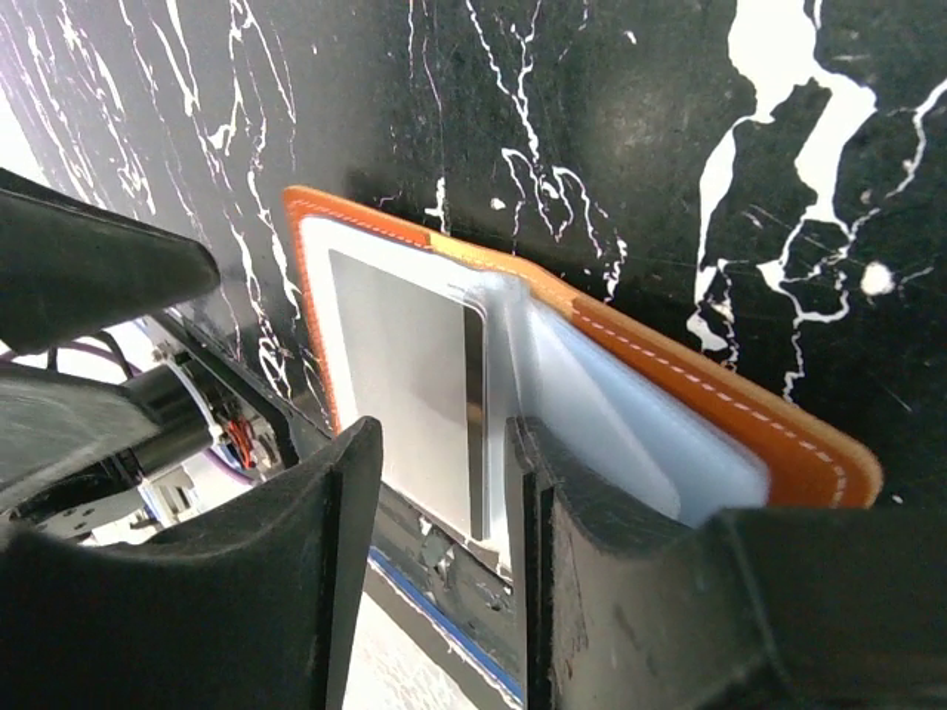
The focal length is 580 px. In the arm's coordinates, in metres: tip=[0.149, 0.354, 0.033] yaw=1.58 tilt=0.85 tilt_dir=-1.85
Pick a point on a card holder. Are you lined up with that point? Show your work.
Card holder: pixel (817, 466)
Going straight down, the gripper lands at: (460, 414)
Error right in the image ≈ 0.076 m
Error up in the image ≈ 0.038 m (measured parallel to the ground, though from here the point appears below the landing spot)
Image right, in the arm's axes = (cos(yaw), sin(yaw)) = (cos(1.58), sin(1.58)) = (-0.009, 1.000)
Image up, in the arm's axes = (-sin(yaw), cos(yaw)) = (-1.000, -0.009)
Move = error right × image right + error up × image up = 0.076 × (-0.009, 1.000) + 0.038 × (-1.000, -0.009) = (-0.039, 0.076) m
Target = tip + move = (0.149, 0.354) + (-0.039, 0.076) = (0.110, 0.430) m
Length of the move = √((-0.039)² + 0.076²) = 0.085 m
Lined up (within 0.02 m)? 0.085 ≥ 0.02, so no
